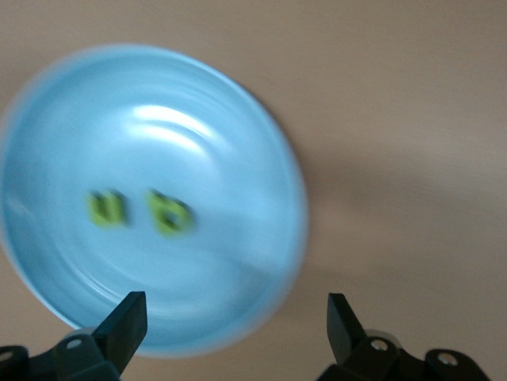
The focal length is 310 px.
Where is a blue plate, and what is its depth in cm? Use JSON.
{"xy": [261, 119], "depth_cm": 17.5}
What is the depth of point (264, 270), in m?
0.203
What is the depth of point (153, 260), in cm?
21.7
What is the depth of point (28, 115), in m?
0.191
